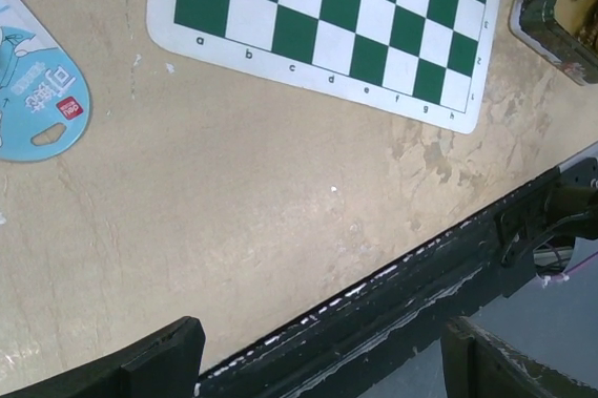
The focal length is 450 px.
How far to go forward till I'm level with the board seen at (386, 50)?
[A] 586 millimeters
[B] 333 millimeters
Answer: B
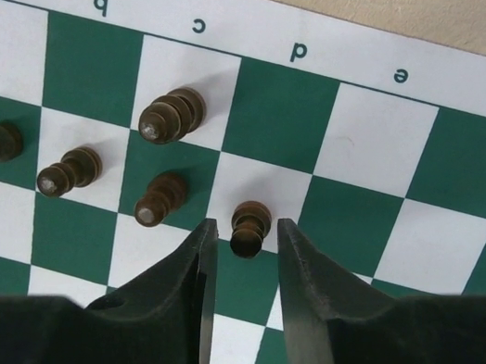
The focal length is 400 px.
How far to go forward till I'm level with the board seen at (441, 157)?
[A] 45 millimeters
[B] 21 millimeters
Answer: B
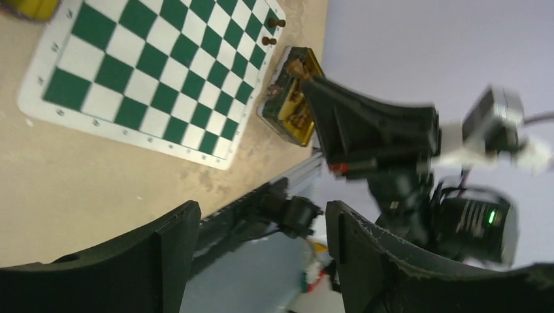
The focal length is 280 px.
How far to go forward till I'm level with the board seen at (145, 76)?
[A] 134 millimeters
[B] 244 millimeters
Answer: B
